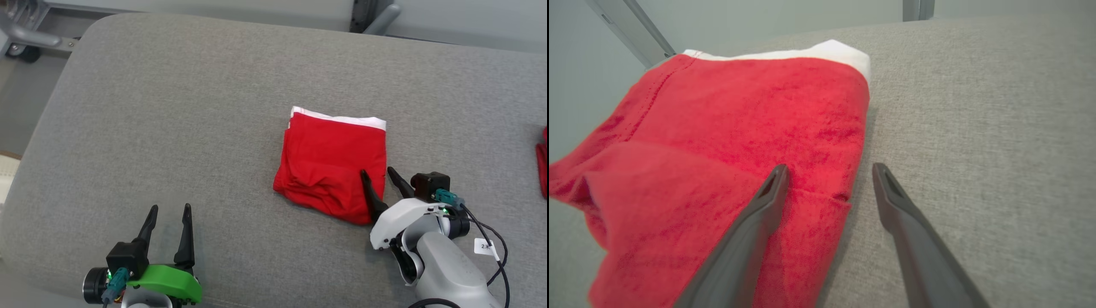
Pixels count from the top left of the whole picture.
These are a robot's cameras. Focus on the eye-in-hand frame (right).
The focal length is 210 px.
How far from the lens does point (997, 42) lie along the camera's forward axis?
0.163m

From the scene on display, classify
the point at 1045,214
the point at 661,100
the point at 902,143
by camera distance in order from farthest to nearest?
the point at 661,100
the point at 902,143
the point at 1045,214

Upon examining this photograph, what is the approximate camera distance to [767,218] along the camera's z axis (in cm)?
8.2

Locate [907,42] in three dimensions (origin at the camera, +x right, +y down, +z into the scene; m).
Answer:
(0.079, -0.103, 0.193)

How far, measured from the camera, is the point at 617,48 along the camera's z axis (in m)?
0.675

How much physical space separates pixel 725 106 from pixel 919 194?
0.128 meters

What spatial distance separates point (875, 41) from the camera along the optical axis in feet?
0.680

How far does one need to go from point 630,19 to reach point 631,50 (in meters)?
0.109

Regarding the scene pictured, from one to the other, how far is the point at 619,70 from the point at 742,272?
3.175ft

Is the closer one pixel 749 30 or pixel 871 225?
pixel 871 225

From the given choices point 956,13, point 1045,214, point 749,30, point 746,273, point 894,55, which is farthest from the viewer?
point 749,30

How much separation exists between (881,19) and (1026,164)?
19.67 inches

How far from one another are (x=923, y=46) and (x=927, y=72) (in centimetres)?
3.8

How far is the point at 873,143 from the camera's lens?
0.430 ft

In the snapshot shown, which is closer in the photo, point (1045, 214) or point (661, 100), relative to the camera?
point (1045, 214)

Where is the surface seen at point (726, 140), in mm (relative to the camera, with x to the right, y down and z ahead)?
(-58, -7, 127)

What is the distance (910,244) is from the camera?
6.8cm

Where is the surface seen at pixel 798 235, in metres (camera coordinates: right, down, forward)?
(-0.011, 0.037, 0.094)

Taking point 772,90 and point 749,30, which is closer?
point 772,90

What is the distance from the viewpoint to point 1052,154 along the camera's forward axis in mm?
100

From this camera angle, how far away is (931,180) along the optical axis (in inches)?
4.27

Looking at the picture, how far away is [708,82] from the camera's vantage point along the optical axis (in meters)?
0.154

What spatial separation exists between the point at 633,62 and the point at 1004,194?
103.0 cm
